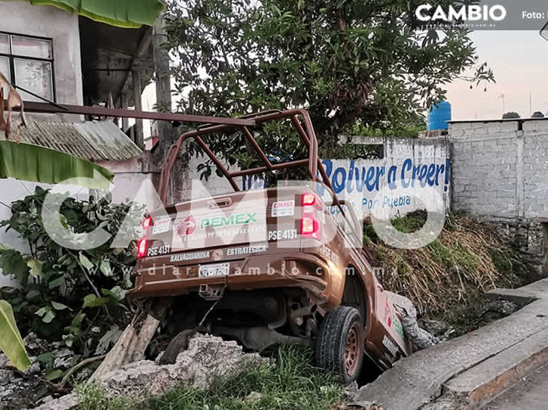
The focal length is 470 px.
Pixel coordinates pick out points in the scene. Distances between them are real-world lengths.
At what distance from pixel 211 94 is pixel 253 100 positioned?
2.79 feet

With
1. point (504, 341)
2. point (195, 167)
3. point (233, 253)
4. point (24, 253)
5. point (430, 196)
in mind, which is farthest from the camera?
point (430, 196)

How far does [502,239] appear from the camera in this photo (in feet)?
34.7

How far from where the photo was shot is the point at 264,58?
6336 mm

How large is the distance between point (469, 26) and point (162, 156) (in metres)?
4.61

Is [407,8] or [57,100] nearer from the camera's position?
[407,8]

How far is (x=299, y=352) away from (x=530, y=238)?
8.49 metres

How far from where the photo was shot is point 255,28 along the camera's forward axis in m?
5.98

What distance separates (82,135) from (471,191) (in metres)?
8.54

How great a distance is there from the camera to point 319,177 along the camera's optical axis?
696 centimetres

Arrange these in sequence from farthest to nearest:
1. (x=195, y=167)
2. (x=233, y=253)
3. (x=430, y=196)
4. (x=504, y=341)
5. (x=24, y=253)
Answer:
(x=430, y=196) → (x=195, y=167) → (x=24, y=253) → (x=504, y=341) → (x=233, y=253)

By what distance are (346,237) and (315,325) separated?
81 centimetres

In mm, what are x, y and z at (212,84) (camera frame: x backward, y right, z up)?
(-6582, -874, 1713)

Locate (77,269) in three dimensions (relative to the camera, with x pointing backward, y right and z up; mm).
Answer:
(-5350, -2305, -761)

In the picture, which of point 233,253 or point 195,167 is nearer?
point 233,253

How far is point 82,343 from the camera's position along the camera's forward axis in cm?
489

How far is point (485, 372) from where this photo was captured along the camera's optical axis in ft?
13.2

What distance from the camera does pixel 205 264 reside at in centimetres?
343

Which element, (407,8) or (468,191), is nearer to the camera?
(407,8)

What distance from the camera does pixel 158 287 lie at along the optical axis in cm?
354

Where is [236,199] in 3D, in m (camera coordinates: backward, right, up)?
(-3.66, -0.30, 0.04)

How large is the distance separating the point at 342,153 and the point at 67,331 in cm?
530

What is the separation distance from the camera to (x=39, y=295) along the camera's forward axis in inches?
206
